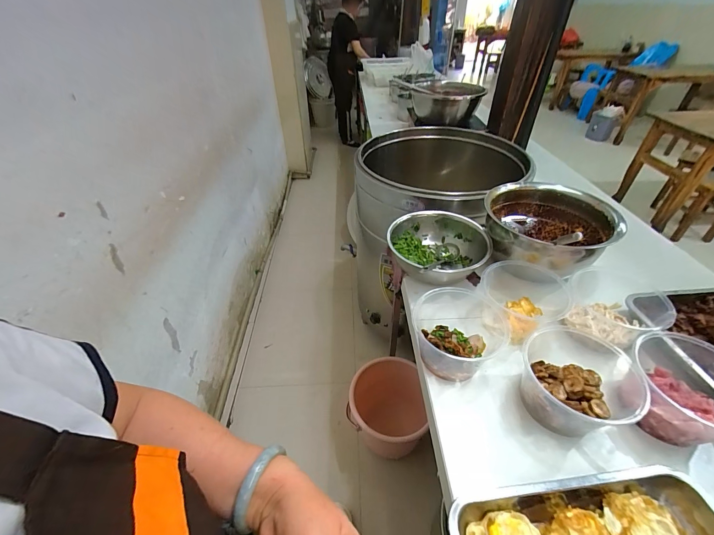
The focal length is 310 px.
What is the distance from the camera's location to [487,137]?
1342 mm

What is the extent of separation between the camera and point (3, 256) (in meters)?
0.542

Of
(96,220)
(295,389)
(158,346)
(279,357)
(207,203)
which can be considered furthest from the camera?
(279,357)

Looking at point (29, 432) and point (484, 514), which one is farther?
point (484, 514)

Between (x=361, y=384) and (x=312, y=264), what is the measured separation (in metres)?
1.106

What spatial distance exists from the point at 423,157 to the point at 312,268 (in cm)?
105.8

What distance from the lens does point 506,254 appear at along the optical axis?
0.810m

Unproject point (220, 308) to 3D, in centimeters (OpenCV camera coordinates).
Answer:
(-60.0, 17.8, 137.0)

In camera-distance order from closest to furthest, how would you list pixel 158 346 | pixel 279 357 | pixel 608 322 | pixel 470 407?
pixel 470 407, pixel 608 322, pixel 158 346, pixel 279 357

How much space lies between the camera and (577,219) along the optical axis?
844mm

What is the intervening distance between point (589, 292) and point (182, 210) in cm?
124.2

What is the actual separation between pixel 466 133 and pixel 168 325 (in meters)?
1.424

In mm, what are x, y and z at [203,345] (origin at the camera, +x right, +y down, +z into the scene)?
(-581, 295, 1182)

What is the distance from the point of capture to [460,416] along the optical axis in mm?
547

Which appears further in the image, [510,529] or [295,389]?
[295,389]

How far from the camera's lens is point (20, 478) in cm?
15.6

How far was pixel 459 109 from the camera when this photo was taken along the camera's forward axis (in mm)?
1525

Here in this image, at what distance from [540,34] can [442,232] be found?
997mm

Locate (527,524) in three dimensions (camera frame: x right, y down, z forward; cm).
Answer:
(22.7, 34.3, 41.6)

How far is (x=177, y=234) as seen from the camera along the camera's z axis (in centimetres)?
105.5

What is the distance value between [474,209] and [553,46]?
0.908m

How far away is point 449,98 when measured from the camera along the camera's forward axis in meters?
1.442

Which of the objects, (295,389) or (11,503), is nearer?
(11,503)
